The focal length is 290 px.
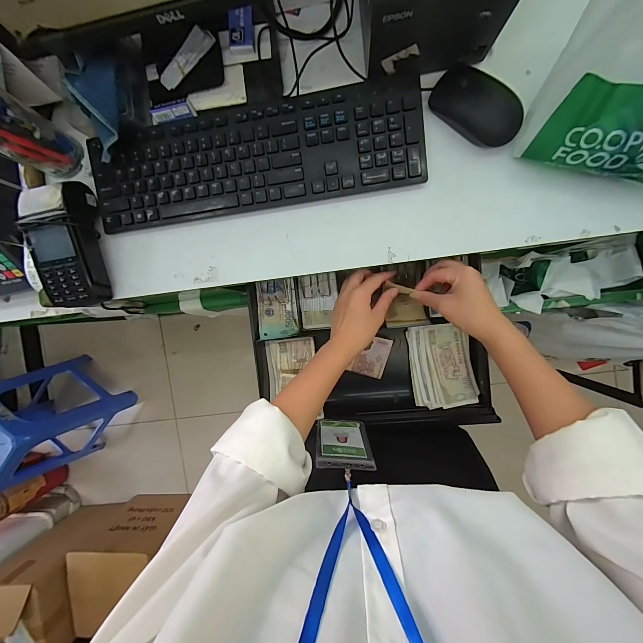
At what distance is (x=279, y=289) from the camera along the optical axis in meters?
0.494

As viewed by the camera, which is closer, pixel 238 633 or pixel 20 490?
pixel 238 633

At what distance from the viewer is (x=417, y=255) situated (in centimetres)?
37.7

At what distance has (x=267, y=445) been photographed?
0.931 ft

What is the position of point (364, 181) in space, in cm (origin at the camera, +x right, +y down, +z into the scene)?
(5.4, -17.4, 36.6)

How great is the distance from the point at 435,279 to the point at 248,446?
0.295 metres

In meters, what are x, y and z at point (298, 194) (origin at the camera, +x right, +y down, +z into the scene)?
(-0.029, -0.163, 0.376)

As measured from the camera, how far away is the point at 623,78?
0.879 feet

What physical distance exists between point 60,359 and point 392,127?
1.682 m

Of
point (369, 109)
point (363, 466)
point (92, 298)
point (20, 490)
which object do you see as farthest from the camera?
point (20, 490)

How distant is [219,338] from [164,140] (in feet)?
3.388

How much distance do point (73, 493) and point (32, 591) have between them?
468 mm

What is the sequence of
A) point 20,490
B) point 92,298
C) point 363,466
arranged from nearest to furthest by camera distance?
point 363,466 → point 92,298 → point 20,490

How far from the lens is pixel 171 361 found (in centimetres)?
129.9

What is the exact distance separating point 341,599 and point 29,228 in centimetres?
52.2

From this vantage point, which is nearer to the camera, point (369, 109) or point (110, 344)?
point (369, 109)

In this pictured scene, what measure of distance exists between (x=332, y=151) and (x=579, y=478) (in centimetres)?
41.6

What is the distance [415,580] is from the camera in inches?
7.54

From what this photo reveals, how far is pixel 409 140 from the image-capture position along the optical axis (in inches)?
13.93

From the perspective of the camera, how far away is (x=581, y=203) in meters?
0.356

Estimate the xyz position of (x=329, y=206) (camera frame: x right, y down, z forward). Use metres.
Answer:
(0.011, -0.148, 0.378)

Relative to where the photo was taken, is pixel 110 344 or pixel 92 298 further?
pixel 110 344

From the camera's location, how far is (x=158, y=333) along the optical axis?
1.309 meters
